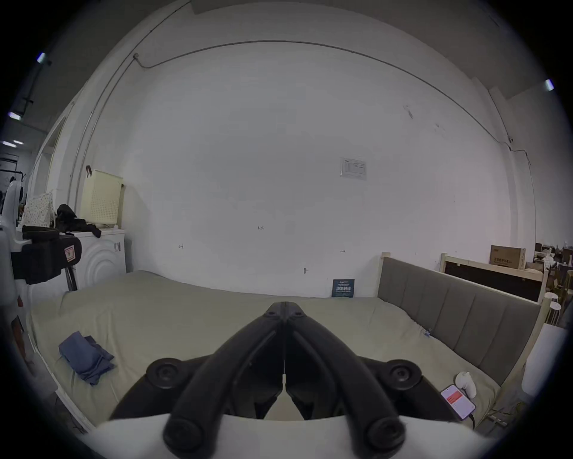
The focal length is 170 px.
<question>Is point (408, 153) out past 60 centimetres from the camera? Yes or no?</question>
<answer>Yes</answer>
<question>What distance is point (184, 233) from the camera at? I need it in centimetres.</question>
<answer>118.3 centimetres</answer>
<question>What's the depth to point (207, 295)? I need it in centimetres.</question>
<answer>97.4 centimetres</answer>
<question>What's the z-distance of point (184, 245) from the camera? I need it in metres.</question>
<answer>1.182 metres</answer>
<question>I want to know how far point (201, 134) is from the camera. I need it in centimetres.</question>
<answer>117.3 centimetres</answer>
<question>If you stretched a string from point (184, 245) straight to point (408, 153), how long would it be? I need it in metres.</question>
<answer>2.107 metres</answer>
